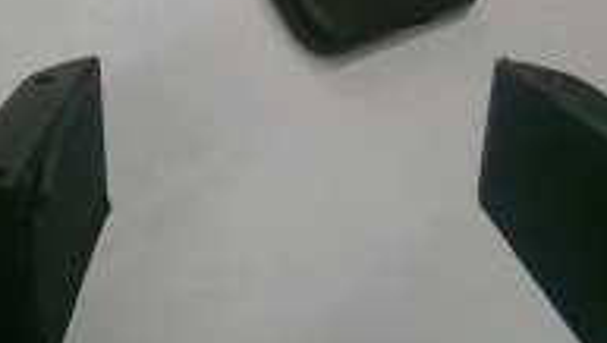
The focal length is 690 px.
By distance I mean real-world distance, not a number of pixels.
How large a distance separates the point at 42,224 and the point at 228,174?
0.100 meters

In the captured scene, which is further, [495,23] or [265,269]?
[495,23]

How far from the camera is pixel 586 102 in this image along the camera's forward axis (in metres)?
0.091

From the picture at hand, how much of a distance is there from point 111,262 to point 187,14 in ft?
0.234

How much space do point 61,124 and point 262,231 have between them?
0.307 feet

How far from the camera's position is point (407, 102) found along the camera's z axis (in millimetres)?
207

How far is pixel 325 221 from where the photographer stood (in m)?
0.179

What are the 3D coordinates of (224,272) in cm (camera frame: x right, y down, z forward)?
(-1.9, 2.3, 16.1)

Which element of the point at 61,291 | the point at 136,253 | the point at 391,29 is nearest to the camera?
the point at 61,291

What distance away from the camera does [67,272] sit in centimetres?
8.2

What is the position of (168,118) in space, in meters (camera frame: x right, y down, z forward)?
(-0.034, -0.013, 0.168)

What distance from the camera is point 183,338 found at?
0.152 meters

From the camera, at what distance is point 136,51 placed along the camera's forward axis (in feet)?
0.558

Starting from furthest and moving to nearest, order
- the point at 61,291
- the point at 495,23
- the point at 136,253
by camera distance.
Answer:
the point at 495,23
the point at 136,253
the point at 61,291

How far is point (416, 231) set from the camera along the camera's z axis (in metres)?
0.192

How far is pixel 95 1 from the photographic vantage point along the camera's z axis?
0.170m

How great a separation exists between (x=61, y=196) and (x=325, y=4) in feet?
0.420

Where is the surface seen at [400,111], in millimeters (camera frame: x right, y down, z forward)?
(28, -18, 204)

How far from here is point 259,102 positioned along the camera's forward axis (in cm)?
18.2

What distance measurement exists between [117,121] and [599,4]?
0.655 feet

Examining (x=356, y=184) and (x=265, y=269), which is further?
(x=356, y=184)

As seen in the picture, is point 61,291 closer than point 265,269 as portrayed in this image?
Yes

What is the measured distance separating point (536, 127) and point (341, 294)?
0.089m
